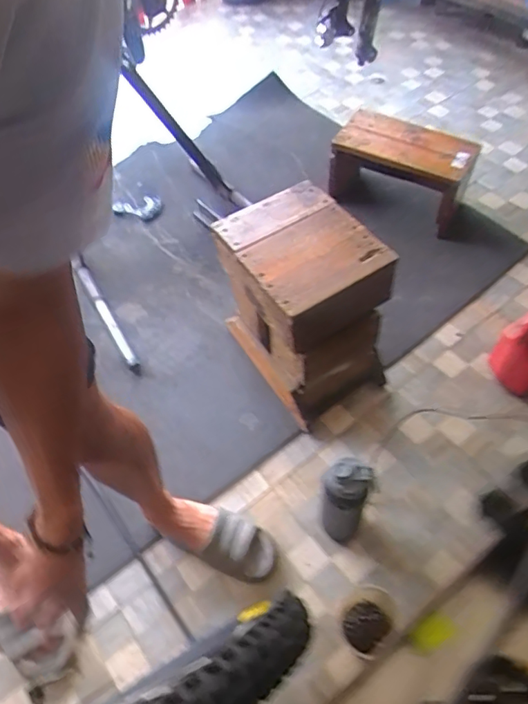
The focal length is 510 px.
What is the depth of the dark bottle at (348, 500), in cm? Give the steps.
Edges: (360, 460), (330, 538)
True size: about 16.5 cm
Apparent size = sqrt((360 - 330)^2 + (538 - 460)^2) = 84 px
Distance from the camera = focal length * true size / apparent size = 510 * 16.5 / 84 = 100.2 cm
